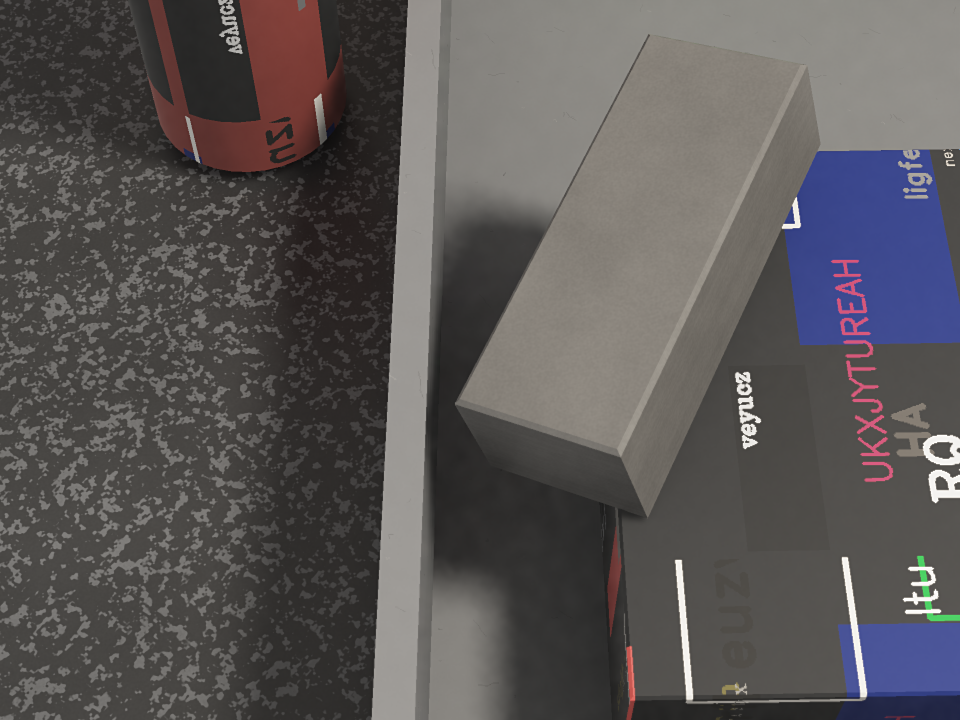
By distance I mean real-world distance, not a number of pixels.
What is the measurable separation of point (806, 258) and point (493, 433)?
0.11 metres

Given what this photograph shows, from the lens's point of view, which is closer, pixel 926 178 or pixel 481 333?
pixel 926 178

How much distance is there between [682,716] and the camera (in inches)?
16.39

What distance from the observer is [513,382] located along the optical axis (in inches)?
16.47

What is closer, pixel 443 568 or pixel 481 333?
pixel 443 568

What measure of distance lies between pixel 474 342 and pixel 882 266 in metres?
0.13

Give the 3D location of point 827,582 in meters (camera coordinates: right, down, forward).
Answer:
(0.087, 0.056, 0.421)

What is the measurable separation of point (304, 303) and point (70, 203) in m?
0.09

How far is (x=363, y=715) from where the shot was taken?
46.9 cm

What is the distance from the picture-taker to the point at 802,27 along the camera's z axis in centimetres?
59.8

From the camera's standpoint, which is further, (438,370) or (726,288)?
(438,370)

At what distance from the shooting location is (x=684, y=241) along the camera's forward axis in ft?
1.40

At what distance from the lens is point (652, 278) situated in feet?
1.39

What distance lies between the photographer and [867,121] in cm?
57.5

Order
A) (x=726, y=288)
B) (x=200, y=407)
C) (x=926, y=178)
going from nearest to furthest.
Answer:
1. (x=726, y=288)
2. (x=926, y=178)
3. (x=200, y=407)

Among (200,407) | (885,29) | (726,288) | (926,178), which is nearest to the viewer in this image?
(726,288)

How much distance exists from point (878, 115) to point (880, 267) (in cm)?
12.2

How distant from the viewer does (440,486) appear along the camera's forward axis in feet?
1.65

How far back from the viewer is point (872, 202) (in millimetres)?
484

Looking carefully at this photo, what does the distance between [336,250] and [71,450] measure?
0.352 feet

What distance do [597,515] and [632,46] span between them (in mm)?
185

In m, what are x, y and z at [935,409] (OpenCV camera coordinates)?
(0.121, 0.013, 0.447)

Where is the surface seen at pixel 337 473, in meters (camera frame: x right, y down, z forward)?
(-0.043, 0.034, 0.509)
